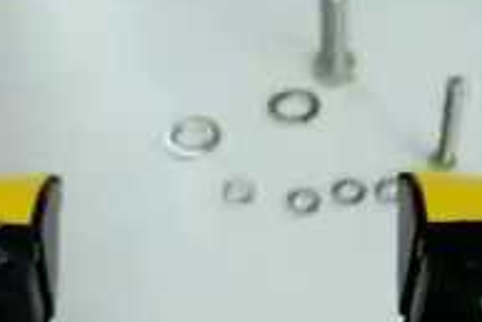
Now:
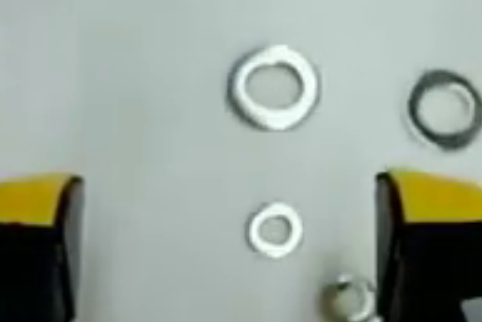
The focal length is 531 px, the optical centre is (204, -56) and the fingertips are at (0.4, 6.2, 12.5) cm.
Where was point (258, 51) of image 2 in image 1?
[171, 124]
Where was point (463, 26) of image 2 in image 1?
[282, 69]
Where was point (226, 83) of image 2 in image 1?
[160, 145]
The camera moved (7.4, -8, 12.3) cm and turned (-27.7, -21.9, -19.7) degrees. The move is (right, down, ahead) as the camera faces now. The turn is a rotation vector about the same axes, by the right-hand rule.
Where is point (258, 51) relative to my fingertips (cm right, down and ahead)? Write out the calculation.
Match in image 1: (171, 124)
Lens distortion: small
Corrected for the turn = (171, 124) rotated by (27.7, 21.9, 19.7) degrees = (362, -122)
Parallax in y = -122 - 51 = -173 px
Pixels from centre = -122 - (-56) = -66 px
Depth = (focal length * move down - pixels from centre * move ahead) / parallax = (531 * (-8) - (-66) * 12.3) / (-173) = (-4248 - (-811.8)) / (-173) = -3436.2 / (-173) = 19.9 cm
Right of the camera = (x - centre x) * depth / focal length = (258 - 204) * 19.9 / 531 = 2.0 cm
Down from the camera = (y - centre y) * depth / focal length = (51 - (-56)) * 19.9 / 531 = 4.0 cm
Offset = (right, down, depth) - fingertips = (2.0, 4.0, 19.9) - (0.4, 6.2, 12.5) = (1.6, -2.2, 7.4) cm
Between the fingers? no
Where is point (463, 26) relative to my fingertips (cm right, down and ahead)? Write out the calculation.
Match in image 1: (282, 69)
Lens distortion: noticeable, but triangulation still works here
Corrected for the turn = (282, 69) rotated by (27.7, 21.9, 19.7) degrees = (503, -131)
Parallax in y = -131 - 26 = -157 px
Pixels from centre = -131 - (-56) = -75 px
Depth = (focal length * move down - pixels from centre * move ahead) / parallax = (531 * (-8) - (-75) * 12.3) / (-157) = (-4248 - (-922.5)) / (-157) = -3325.5 / (-157) = 21.2 cm
Right of the camera ~ 11.4 cm
Down from the camera ~ 3.6 cm
Offset = (right, down, depth) - fingertips = (11.4, 3.6, 21.2) - (0.4, 6.2, 12.5) = (11.0, -2.6, 8.7) cm
Between the fingers? no
